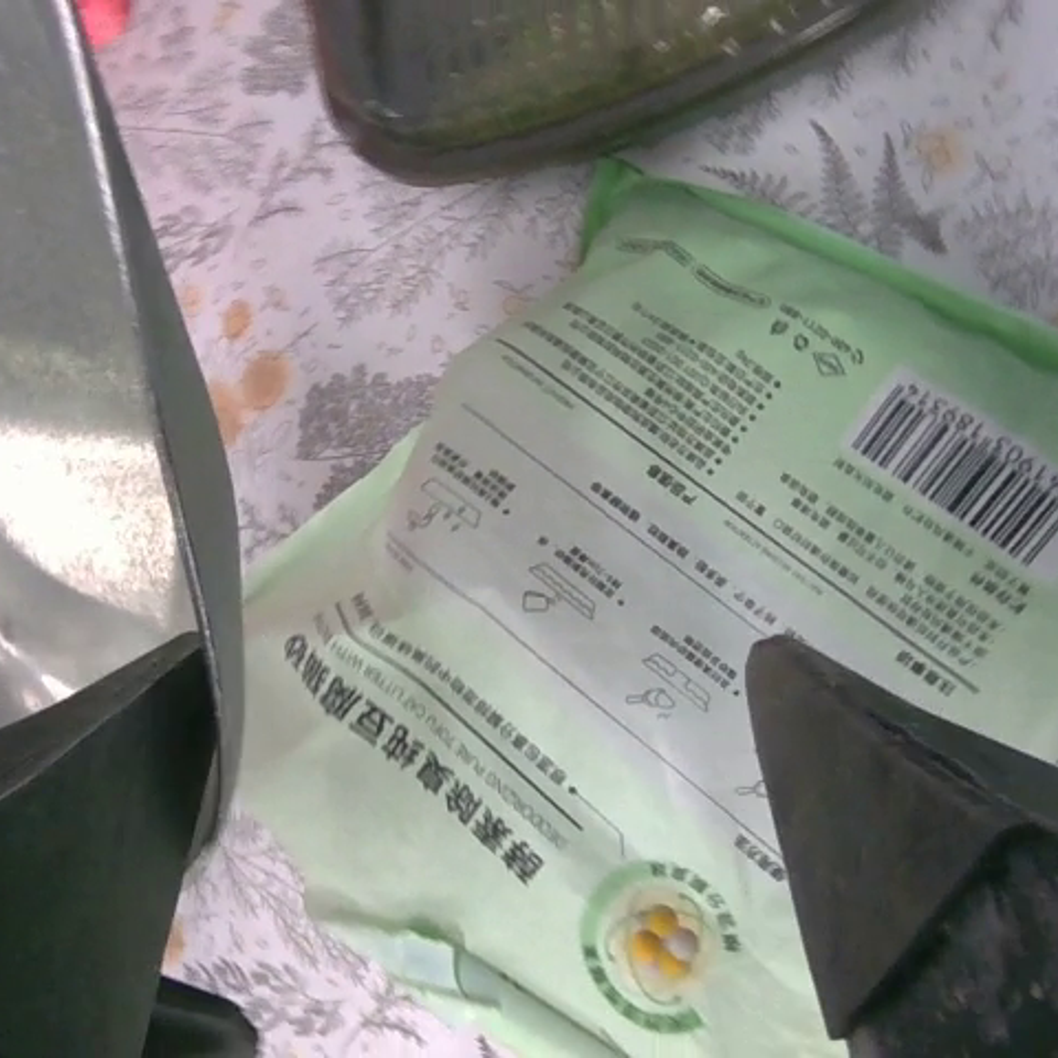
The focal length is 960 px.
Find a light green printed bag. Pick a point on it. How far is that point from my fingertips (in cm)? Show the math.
Where the fingertips would meet: pixel (486, 657), depth ≈ 14.9 cm
Light green printed bag: pixel (765, 441), depth ≈ 30.0 cm
Forward = object depth − fingertip depth = 30.0 − 14.9 = 15.1 cm
Right of the fingertips ≈ 8.7 cm
Down from the fingertips ≈ -4.9 cm
Total distance = √(forward² + right² + down²) = √(15.1² + 8.7² + (-4.9)²) = 18.1 cm
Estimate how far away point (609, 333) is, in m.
0.31
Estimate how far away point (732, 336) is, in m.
0.30
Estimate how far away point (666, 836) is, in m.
0.29
